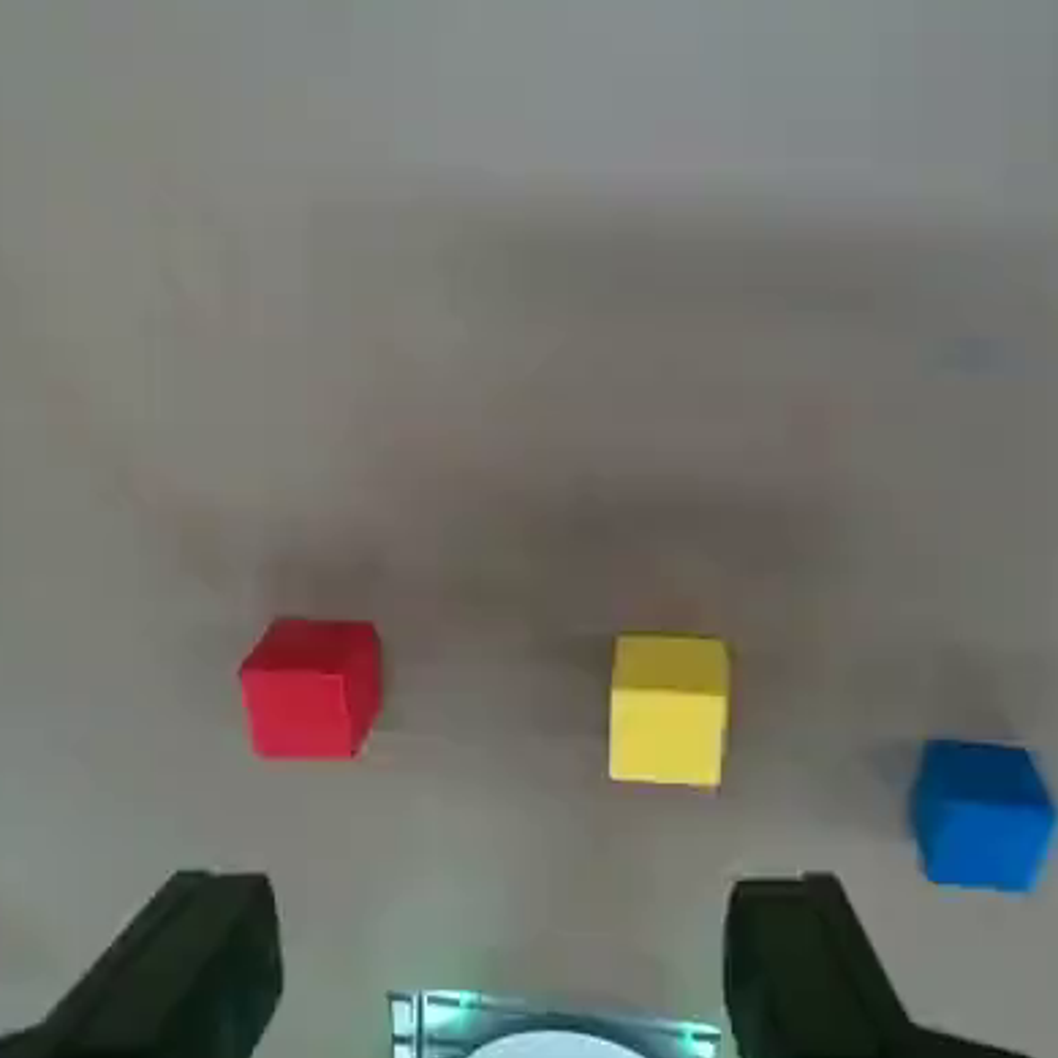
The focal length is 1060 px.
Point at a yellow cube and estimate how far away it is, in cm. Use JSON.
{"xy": [673, 678], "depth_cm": 46.8}
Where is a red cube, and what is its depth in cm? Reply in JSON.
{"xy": [311, 675], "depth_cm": 46.2}
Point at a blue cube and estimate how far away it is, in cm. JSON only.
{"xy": [983, 800], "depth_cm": 46.9}
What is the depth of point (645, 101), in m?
0.394
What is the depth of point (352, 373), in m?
0.454
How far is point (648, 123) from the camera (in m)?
0.398
